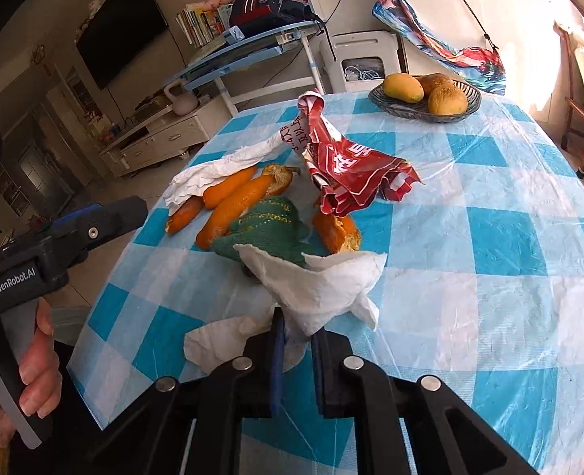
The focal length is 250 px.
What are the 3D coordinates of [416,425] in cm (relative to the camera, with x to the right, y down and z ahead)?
(3.7, 5.5, 5.1)

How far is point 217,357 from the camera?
13.2 centimetres

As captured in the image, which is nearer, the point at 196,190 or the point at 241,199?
the point at 241,199

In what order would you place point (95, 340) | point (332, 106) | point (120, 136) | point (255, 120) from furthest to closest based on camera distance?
point (120, 136) > point (255, 120) > point (332, 106) > point (95, 340)

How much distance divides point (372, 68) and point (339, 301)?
1.240 m

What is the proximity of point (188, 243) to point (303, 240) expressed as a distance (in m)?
0.116

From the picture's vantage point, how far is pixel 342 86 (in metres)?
1.059

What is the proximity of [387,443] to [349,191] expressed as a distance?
13.0cm

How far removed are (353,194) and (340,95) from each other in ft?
0.909

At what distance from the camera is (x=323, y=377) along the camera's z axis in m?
0.069

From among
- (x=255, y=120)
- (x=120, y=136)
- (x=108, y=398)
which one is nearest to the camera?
(x=108, y=398)

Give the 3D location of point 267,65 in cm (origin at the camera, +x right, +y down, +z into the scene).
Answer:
(-15.7, -106.6, 126.1)

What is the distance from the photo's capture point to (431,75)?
0.244 meters

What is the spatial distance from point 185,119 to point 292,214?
151.6 centimetres

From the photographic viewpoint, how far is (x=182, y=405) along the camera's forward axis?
57 mm

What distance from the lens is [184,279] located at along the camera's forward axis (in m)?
0.189

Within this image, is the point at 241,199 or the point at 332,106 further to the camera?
the point at 332,106

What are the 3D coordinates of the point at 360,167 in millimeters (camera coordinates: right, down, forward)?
(49, -51, 171)

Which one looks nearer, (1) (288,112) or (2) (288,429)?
(2) (288,429)

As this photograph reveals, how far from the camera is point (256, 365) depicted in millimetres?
75

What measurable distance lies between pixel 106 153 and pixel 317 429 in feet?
9.122

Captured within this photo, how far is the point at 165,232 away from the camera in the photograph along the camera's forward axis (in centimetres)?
24.6

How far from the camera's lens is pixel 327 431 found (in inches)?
3.56
